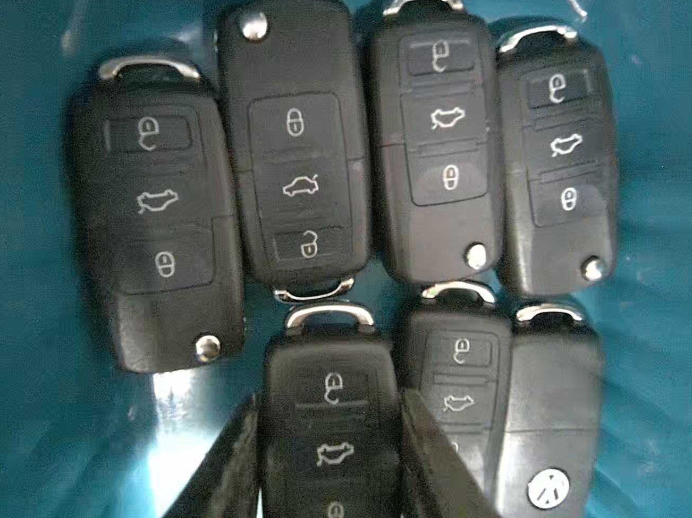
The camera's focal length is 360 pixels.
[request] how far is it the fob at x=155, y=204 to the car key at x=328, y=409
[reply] 5.9 centimetres
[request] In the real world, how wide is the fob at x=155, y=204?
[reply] 3.4 centimetres
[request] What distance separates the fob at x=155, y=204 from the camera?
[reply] 7.8 centimetres
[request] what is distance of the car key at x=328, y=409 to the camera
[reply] 8.3 centimetres
